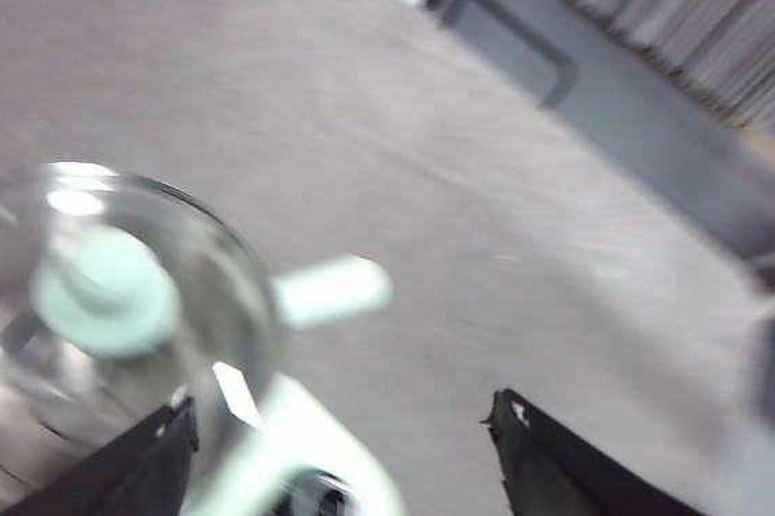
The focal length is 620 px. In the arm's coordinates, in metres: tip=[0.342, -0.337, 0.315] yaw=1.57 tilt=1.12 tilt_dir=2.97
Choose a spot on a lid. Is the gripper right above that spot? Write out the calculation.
Lid: at (74, 332)
Spot straight below the gripper: below the picture
Error right in the picture ≈ -0.071 m
Error up in the picture ≈ 0.082 m
Picture right, in the arm's axes = (cos(yaw), sin(yaw)) = (cos(1.57), sin(1.57)) = (0.001, 1.000)
Picture up, in the arm's axes = (-sin(yaw), cos(yaw)) = (-1.000, 0.001)
Move = error right * picture right + error up * picture up = -0.071 * (0.001, 1.000) + 0.082 * (-1.000, 0.001) = (-0.082, -0.071) m
New position = tip + move = (0.342, -0.337) + (-0.082, -0.071) = (0.260, -0.408) m
Distance to move = sqrt((-0.082)^2 + (-0.071)^2) = 0.108 m
Lined up (within 0.02 m)? 0.108 >= 0.02, so no
